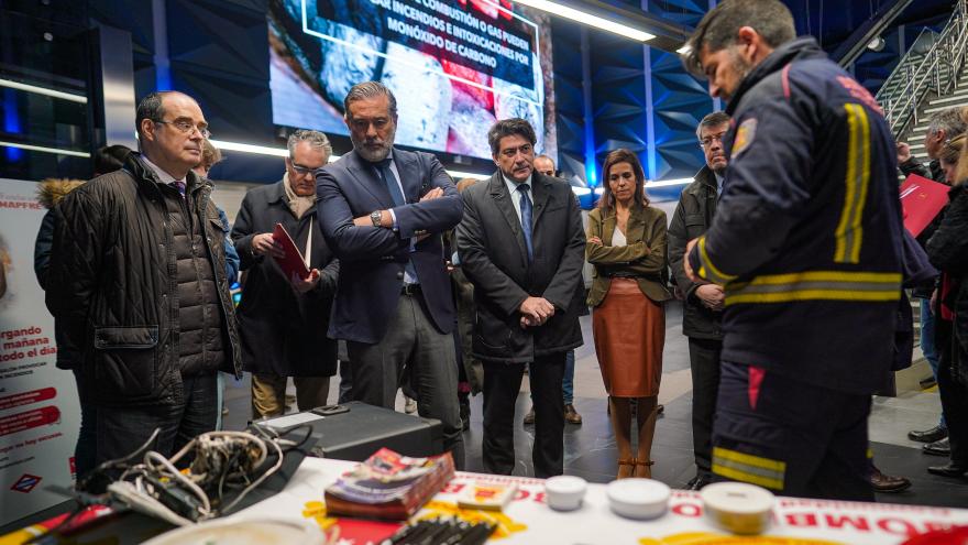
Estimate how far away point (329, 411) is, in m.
1.586
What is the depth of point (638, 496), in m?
0.906
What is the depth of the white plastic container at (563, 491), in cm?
95.1
